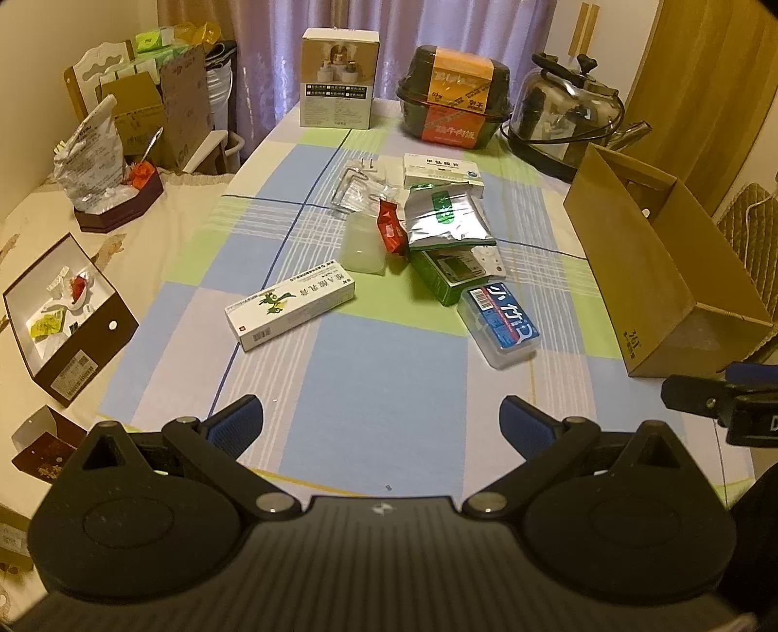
1. For the white flat box at (443, 171) and the translucent tub at (362, 243), whose distance to the camera is larger? Tell me briefly.
It's the white flat box.
2. How wide should I open the fingers to get around the long white medicine box at (291, 309)? A rough figure will do. Tell me briefly.
Something like 5 cm.
3. What distance separates the white carton from the camera? A rough figure will do. Tell me briefly.
54 cm, roughly.
4. how far away is the black-and-orange food tub at (455, 117) from the camera in this shot
A rough figure will do. Tell me briefly.
That's 56 cm.
